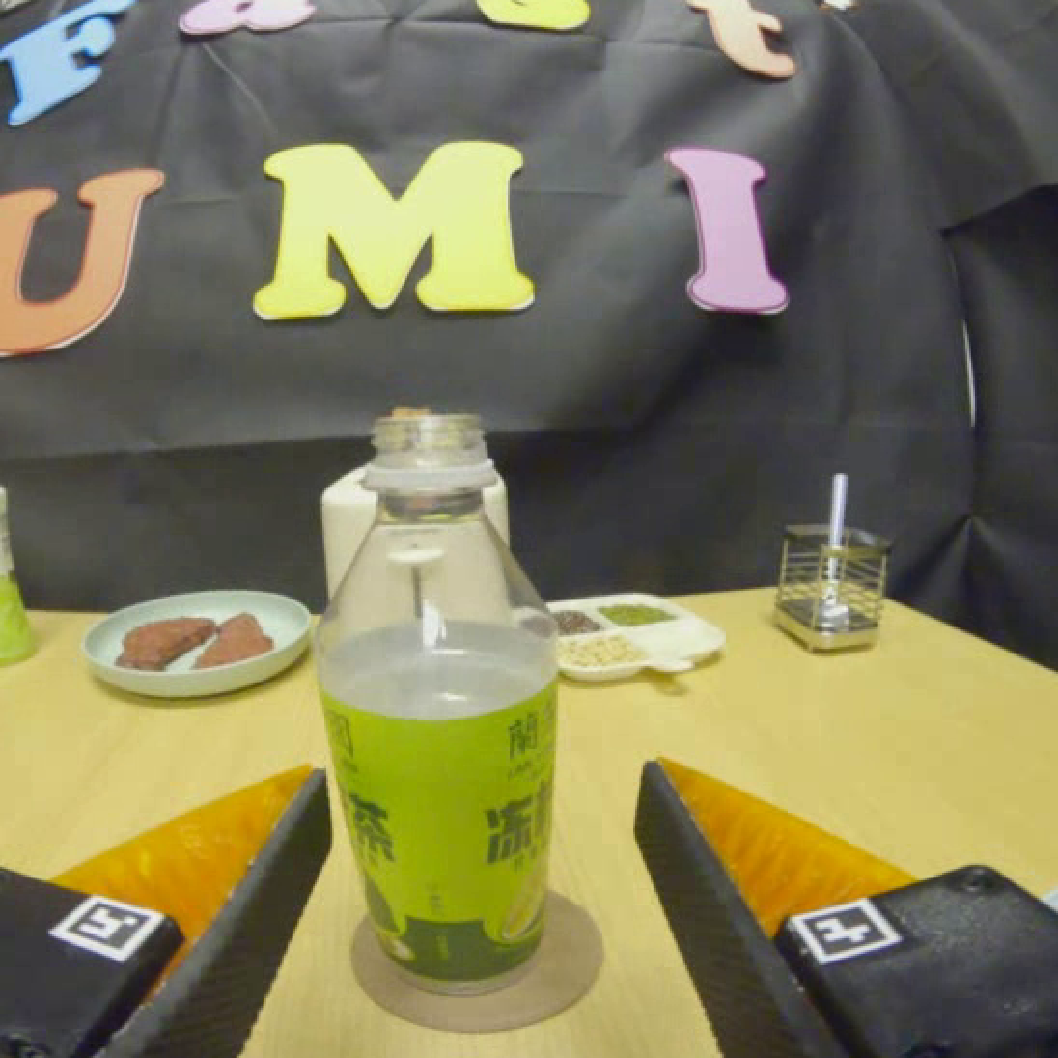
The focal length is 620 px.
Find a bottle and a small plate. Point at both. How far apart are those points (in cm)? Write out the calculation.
Bottle: pixel (441, 628), depth: about 13.4 cm
Small plate: pixel (182, 680), depth: about 37.6 cm
Offset across the image: about 22.3 cm
Depth offset = 37.6 - 13.4 = 24.2 cm
Total distance = sqrt(offset across the image^2 + depth offset^2) = sqrt(22.3^2 + 24.2^2) = 32.9 cm
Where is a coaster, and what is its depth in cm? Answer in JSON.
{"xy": [560, 970], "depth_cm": 16.8}
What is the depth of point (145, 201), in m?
0.580
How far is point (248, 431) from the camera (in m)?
0.640
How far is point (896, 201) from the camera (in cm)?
71.5
